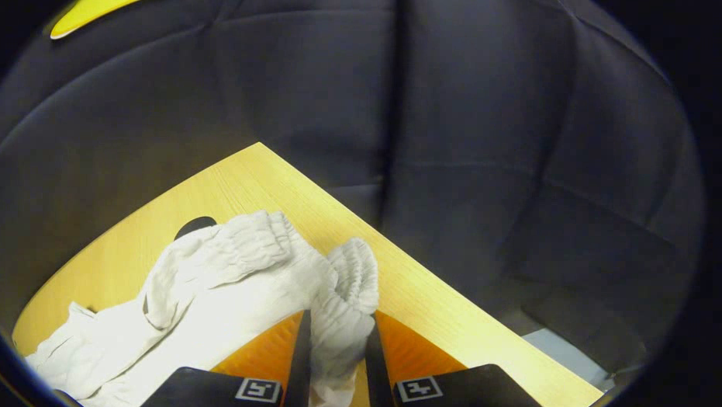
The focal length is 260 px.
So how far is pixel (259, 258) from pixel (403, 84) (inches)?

12.5 inches

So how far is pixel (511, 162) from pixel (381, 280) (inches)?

11.9 inches

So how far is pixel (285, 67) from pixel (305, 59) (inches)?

1.1 inches

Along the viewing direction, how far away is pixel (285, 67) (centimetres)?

27.2 centimetres

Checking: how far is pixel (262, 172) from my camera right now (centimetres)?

29.6 centimetres

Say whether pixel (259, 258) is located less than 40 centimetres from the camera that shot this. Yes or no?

yes

